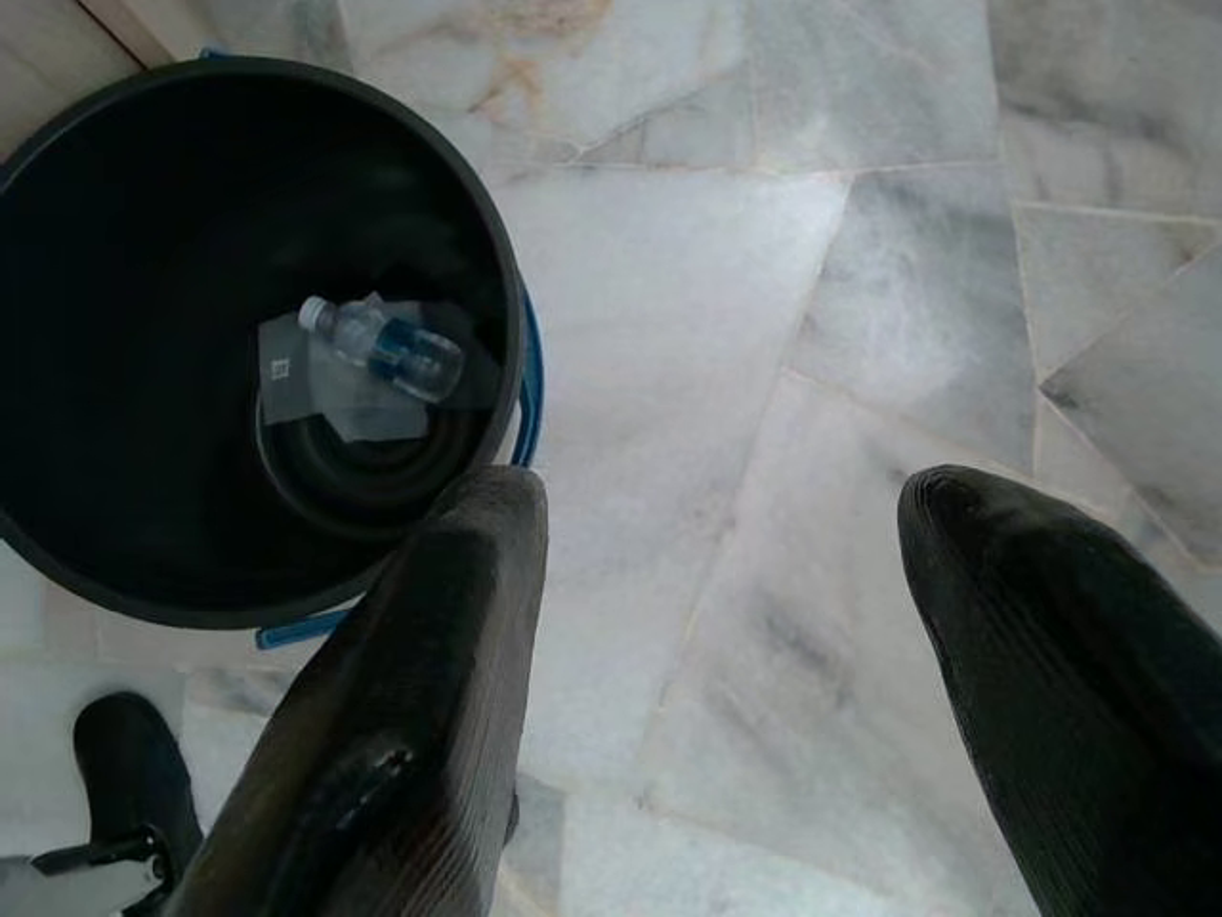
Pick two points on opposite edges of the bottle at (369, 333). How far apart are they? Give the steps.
Physical span ≈ 13.4 cm
Edge pixels: (310, 298), (454, 385)
Span in pixels = √((454 - 310)² + (385 - 298)²) = 168 px
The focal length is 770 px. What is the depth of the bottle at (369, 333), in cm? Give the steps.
Depth = focal length · physical span / span in pixels = 770 · 13.4 / 168 = 61.4 cm
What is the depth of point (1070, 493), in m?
0.675
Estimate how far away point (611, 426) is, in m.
0.662
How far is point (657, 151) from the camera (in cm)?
68.0
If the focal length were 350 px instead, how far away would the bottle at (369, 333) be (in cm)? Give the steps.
Depth = focal length · physical span / span in pixels = 350 · 13.4 / 168 = 27.9 cm
